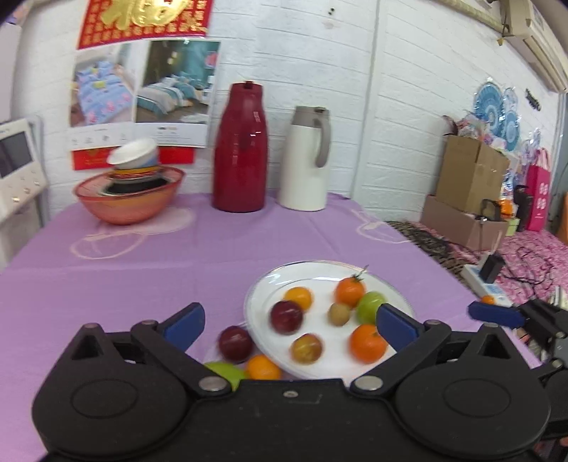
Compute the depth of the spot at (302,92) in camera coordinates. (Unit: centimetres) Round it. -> 62 centimetres
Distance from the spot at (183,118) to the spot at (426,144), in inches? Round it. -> 31 inches
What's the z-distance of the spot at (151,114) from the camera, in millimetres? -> 518 millimetres
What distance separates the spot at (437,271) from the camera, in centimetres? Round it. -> 44 centimetres
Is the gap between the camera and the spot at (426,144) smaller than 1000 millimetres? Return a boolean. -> true
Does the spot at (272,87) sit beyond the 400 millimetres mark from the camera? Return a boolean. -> true
